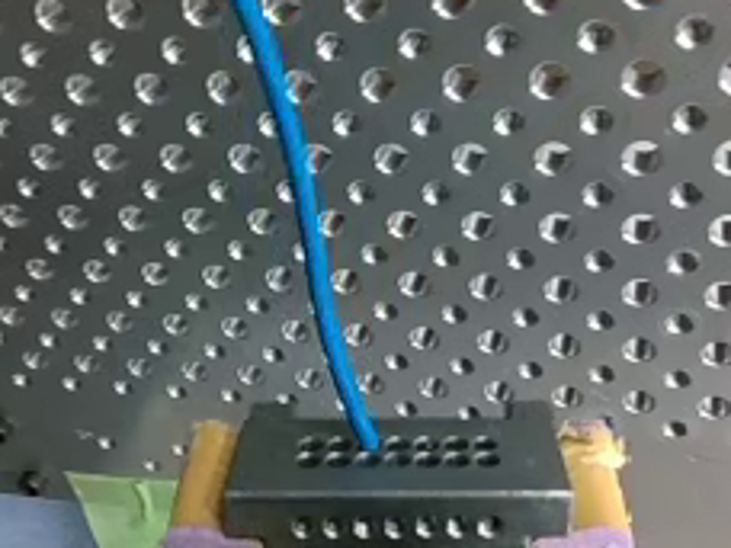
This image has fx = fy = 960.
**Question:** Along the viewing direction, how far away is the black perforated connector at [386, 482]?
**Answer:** It's roughly 0.110m from the lens.

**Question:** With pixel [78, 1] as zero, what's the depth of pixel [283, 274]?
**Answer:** Pixel [283, 274] sits 0.043m further back.

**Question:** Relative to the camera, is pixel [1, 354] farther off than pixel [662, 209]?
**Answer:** Yes

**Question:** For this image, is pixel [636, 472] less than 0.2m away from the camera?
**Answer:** No

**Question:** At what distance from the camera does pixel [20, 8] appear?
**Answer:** Approximately 0.242m.

